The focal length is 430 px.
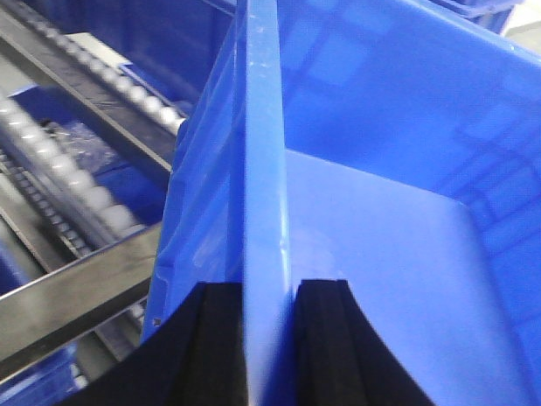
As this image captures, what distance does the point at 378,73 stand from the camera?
29.7 cm

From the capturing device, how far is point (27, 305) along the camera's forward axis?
31.9cm

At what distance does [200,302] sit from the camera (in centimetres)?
9.5

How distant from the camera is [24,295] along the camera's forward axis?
323 millimetres

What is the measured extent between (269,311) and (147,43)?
597 mm

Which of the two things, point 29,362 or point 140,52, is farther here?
point 140,52

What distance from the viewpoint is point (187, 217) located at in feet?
0.62

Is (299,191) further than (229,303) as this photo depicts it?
Yes

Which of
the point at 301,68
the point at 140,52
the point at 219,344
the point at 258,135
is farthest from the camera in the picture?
the point at 140,52

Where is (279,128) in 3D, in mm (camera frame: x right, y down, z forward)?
(2, -21, 119)

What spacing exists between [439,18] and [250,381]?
252 millimetres

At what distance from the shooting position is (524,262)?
0.38 meters

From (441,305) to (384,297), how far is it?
0.179 feet

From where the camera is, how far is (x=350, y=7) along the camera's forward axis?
0.841 feet

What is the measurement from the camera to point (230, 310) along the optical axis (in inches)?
3.65

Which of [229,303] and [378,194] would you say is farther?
[378,194]

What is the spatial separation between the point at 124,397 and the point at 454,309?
340mm

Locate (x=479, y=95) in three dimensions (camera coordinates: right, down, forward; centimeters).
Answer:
(15.2, -7.8, 31.5)

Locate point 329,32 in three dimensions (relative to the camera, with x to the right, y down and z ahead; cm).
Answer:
(3.7, -10.7, 26.8)

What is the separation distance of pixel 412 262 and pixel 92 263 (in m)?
0.26

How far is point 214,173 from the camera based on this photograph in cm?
15.7

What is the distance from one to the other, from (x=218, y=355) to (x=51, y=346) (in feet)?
0.97

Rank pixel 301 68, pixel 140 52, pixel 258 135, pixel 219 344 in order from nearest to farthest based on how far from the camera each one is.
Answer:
pixel 219 344, pixel 258 135, pixel 301 68, pixel 140 52
